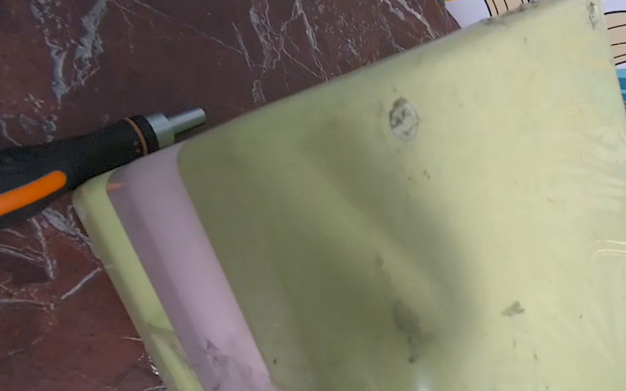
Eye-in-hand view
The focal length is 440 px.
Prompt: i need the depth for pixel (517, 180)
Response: Pixel (517, 180) sits about 128 mm away.

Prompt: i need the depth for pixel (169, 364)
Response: Pixel (169, 364) sits about 246 mm away.

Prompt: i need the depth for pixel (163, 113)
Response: Pixel (163, 113) sits about 310 mm away.

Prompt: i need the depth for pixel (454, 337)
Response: Pixel (454, 337) sits about 110 mm away.

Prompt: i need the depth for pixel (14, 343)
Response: Pixel (14, 343) sits about 265 mm away.

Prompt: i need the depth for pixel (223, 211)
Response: Pixel (223, 211) sits about 120 mm away.

